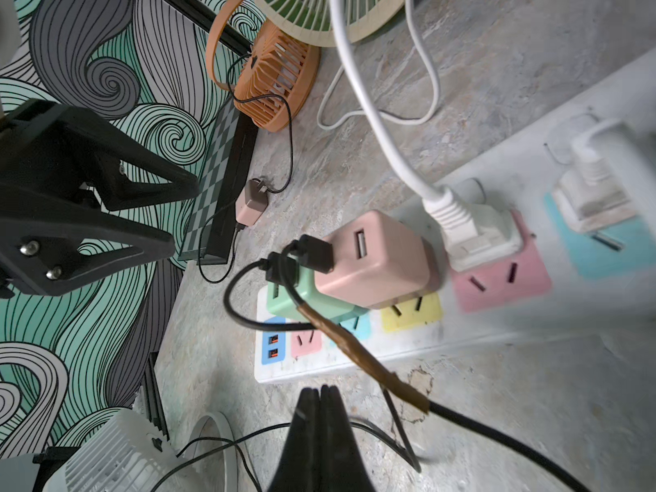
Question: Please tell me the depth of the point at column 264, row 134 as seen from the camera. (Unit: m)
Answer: roughly 0.455 metres

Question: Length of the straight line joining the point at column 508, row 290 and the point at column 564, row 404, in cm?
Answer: roughly 4.9 centimetres

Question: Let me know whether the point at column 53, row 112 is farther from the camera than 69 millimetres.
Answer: yes

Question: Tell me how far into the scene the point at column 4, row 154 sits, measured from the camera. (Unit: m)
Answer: roughly 0.132 metres

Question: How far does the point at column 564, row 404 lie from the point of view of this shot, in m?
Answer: roughly 0.119 metres

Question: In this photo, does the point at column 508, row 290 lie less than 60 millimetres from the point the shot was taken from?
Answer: no

